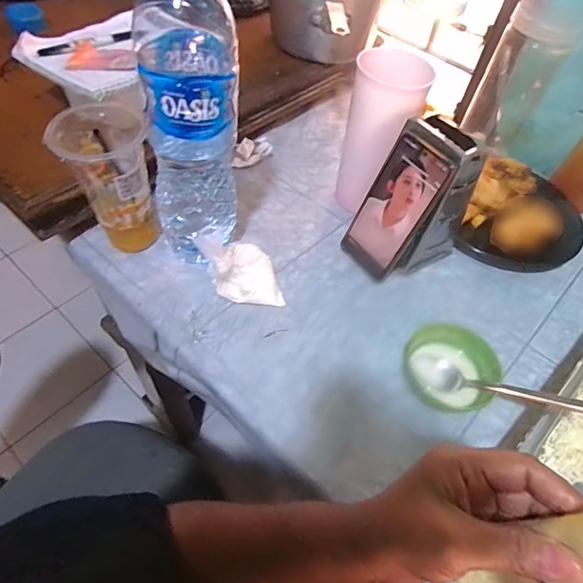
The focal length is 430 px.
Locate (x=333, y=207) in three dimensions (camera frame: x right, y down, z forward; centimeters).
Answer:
(6.0, -11.9, 61.2)

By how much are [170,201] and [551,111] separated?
0.590 meters

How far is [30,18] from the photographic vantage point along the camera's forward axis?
2.314 ft

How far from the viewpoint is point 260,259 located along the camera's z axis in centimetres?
50.4

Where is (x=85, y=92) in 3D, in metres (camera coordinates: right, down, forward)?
(-0.222, -0.215, 0.462)

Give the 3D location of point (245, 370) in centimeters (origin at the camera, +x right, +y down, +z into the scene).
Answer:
(-4.8, 8.2, 44.8)

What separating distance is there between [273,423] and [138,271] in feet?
0.808

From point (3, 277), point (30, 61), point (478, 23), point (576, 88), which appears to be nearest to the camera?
point (30, 61)

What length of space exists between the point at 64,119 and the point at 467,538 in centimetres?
47.6

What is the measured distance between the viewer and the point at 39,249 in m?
1.555

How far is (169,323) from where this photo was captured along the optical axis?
18.91 inches

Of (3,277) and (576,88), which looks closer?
(576,88)

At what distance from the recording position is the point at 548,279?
55.9 centimetres

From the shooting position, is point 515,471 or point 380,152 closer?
point 515,471

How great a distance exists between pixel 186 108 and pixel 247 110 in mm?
284

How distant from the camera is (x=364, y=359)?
47.2cm

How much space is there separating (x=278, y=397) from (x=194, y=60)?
33.9cm

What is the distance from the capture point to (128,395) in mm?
1271

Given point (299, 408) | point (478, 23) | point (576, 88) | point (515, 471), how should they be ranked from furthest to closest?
point (478, 23) → point (576, 88) → point (299, 408) → point (515, 471)

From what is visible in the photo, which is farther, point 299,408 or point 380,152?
point 380,152

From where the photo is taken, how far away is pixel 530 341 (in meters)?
0.499

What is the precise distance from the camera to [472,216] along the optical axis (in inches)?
23.47

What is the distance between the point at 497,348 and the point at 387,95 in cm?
31.4
